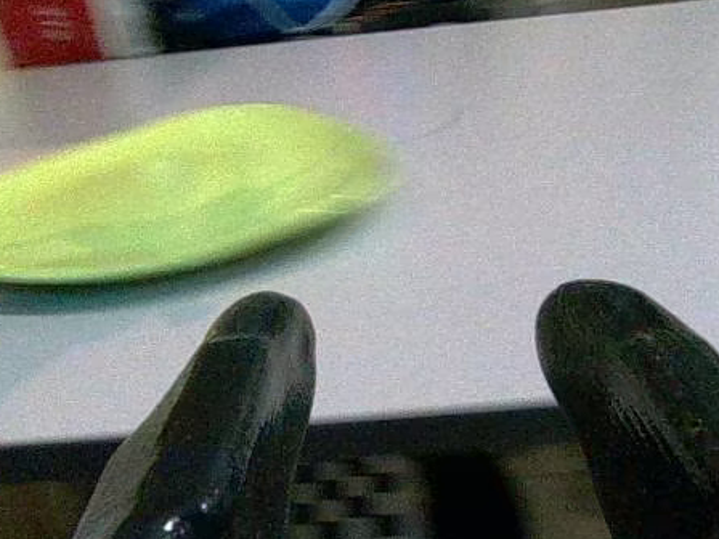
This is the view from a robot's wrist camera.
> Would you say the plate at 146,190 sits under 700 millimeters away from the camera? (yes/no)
Yes
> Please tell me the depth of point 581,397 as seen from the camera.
8.6 centimeters
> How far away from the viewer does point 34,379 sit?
20.8 centimeters
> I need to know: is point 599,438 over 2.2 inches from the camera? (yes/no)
Yes
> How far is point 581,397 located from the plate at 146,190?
29.8 centimeters
